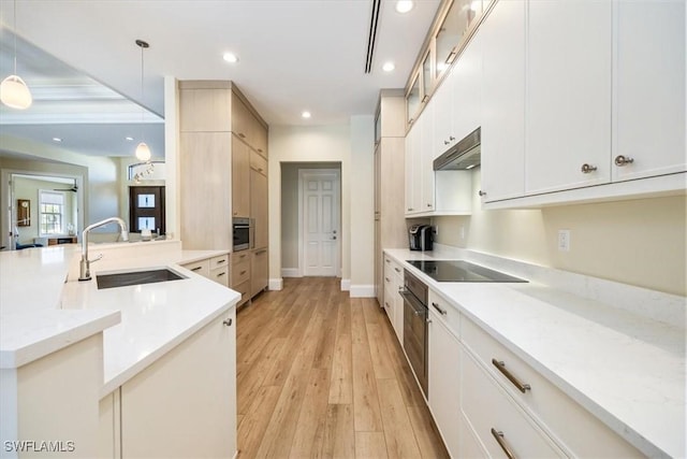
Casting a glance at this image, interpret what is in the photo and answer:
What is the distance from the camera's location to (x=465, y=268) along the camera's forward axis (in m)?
2.04

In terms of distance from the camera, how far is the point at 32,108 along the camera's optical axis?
4.04 m

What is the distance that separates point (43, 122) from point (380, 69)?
5.16 meters

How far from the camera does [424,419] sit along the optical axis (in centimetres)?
168

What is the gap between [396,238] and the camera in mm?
3582

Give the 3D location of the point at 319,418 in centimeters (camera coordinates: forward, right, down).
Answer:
(169, -15, 118)

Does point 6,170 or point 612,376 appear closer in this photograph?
point 612,376

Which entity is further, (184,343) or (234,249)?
(234,249)

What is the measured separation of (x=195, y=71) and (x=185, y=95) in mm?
386

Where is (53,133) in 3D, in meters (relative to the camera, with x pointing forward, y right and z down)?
(4.58, -4.92, -1.62)

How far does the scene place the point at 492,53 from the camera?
4.74 ft

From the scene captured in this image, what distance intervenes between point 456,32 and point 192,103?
10.1 ft

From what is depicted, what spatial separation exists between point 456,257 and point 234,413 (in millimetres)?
2161

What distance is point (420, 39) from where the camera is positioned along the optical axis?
2619mm

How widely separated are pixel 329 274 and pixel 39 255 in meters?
4.74

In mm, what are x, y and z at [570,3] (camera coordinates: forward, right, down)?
(946, 795, -789)

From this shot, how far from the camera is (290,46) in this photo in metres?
2.74

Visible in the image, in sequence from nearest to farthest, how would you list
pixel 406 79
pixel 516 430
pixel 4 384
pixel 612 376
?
pixel 4 384 → pixel 612 376 → pixel 516 430 → pixel 406 79

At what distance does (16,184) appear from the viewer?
194 inches

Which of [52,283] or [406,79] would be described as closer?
[52,283]

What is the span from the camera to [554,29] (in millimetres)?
1020

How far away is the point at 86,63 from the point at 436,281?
419cm

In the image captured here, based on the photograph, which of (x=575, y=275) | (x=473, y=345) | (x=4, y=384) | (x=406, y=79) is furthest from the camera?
(x=406, y=79)
